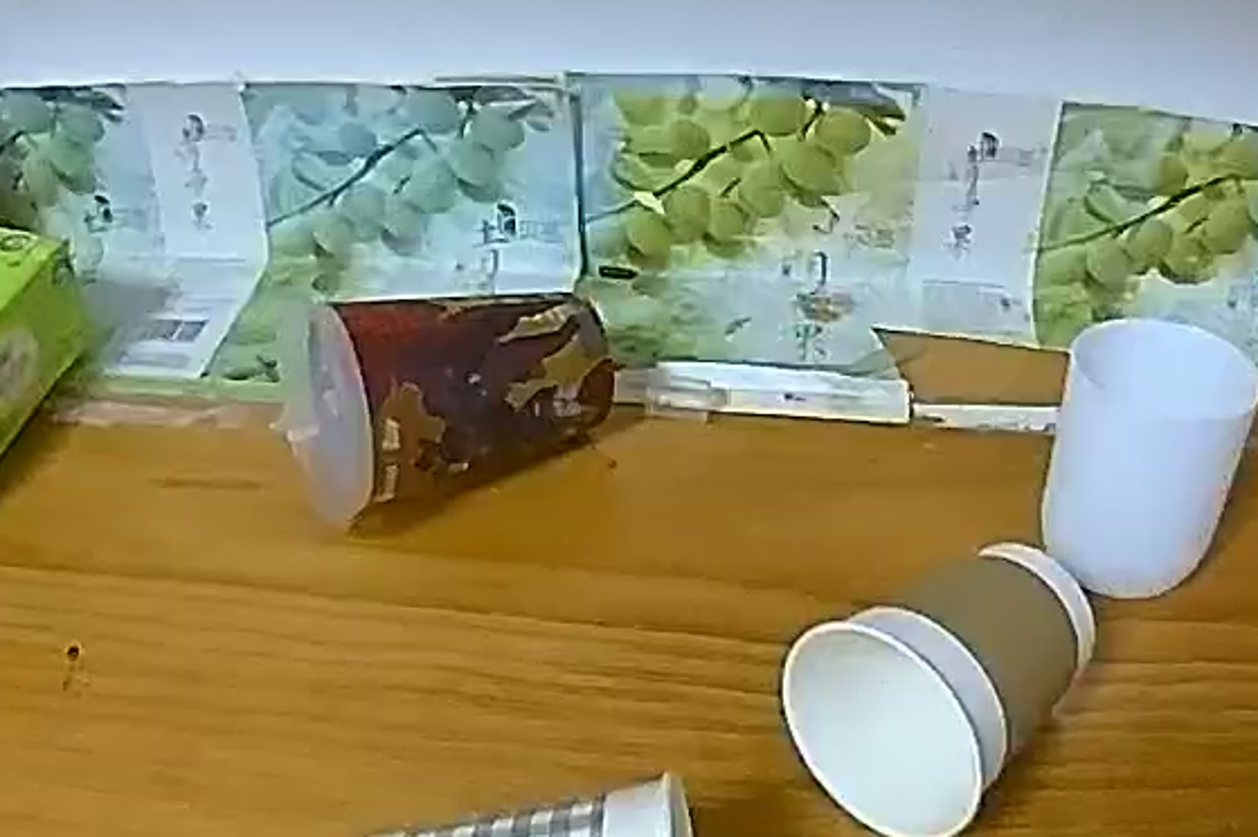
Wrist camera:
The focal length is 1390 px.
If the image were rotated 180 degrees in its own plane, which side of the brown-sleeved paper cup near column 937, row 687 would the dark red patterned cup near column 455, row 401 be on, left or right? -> right
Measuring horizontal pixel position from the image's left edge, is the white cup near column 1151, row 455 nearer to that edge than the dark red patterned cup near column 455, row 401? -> no
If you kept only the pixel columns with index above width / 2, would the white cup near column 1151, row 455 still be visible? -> yes
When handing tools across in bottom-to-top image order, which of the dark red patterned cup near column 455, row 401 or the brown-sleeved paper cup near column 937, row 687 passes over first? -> the brown-sleeved paper cup
